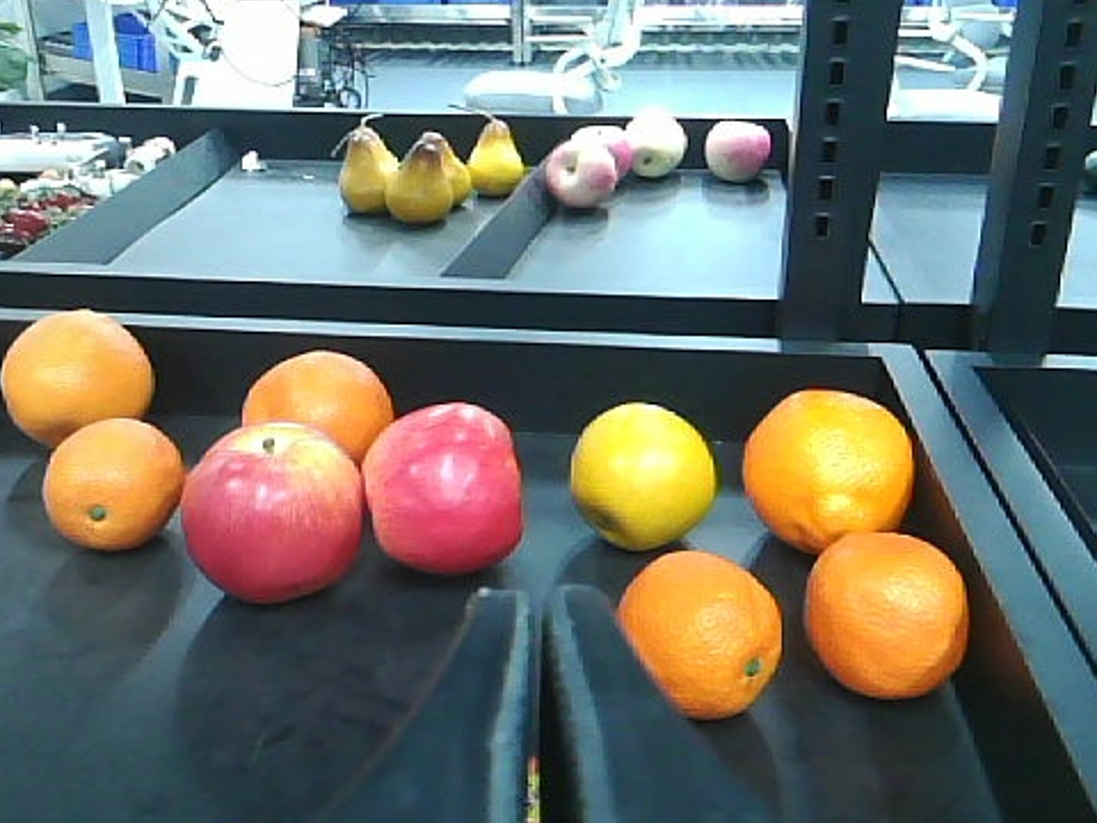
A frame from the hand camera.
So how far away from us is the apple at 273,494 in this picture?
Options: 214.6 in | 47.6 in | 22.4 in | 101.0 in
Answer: 22.4 in
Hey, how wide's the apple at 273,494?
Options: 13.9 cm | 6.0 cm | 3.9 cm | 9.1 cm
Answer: 9.1 cm
